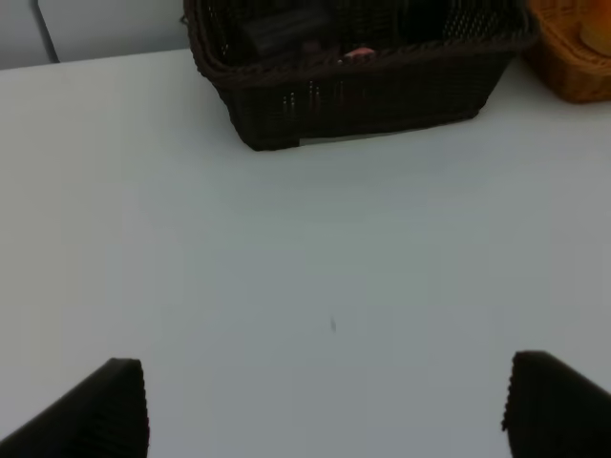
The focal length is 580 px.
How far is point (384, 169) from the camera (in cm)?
54.0
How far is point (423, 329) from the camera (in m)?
0.43
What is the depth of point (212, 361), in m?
0.41
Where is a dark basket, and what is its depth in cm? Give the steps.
Position in the image: (363, 91)
Edges: (202, 75), (501, 75)
Size in the image = 501 − 202 = 299 px
Real size ≈ 26.5 cm
Distance = focal length × real size / size in the image = 580 × 26.5 / 299 = 51.4 cm
